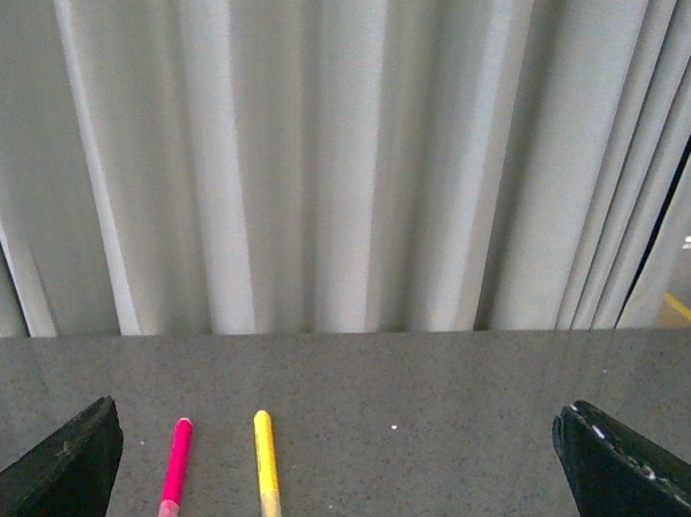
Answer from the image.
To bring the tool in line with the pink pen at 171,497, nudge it left.
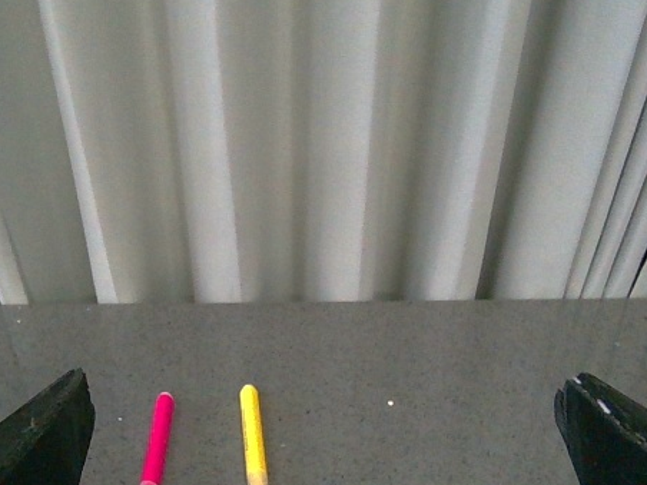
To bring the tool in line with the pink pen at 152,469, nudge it left.
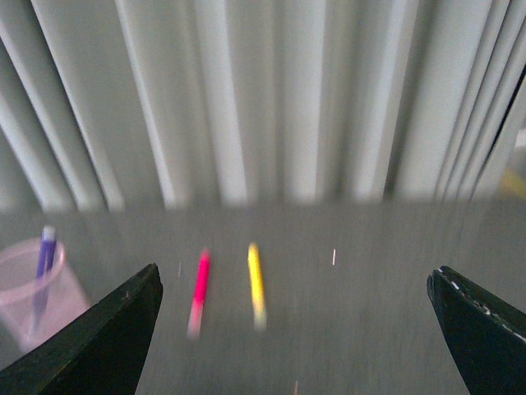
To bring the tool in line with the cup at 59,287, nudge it left.
